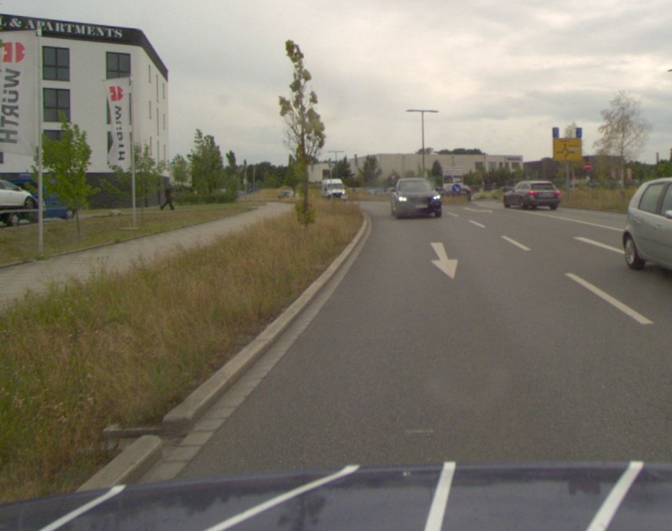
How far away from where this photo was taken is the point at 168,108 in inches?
2422

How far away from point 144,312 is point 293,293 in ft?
6.31

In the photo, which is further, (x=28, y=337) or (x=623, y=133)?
(x=623, y=133)

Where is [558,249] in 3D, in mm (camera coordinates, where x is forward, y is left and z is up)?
(11645, -4982, 304)

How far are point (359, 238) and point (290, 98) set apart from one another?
4.49 metres

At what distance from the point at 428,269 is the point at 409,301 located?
2.68m

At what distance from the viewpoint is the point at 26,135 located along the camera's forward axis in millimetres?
18972

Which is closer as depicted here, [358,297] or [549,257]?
[358,297]

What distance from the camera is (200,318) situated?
21.3ft

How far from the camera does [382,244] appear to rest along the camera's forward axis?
1473cm

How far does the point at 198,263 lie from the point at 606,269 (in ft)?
24.5

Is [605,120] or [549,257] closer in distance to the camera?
[549,257]

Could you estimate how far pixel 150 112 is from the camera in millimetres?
50747

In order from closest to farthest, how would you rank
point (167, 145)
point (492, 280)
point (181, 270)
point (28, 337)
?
point (28, 337), point (492, 280), point (181, 270), point (167, 145)

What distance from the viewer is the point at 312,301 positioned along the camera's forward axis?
7.74 m

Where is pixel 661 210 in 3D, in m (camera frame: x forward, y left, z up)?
(7.29, -4.77, 0.74)

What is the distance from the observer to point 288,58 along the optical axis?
15847 millimetres

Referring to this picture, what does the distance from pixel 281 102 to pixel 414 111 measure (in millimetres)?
27456

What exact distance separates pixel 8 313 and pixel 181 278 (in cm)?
289

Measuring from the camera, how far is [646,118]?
36.0m

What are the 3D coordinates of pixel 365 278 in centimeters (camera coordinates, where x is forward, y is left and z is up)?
(987, -60, -22)

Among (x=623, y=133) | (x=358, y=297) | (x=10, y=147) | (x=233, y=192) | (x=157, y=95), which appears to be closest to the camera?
(x=358, y=297)

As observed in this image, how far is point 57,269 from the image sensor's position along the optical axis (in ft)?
38.8
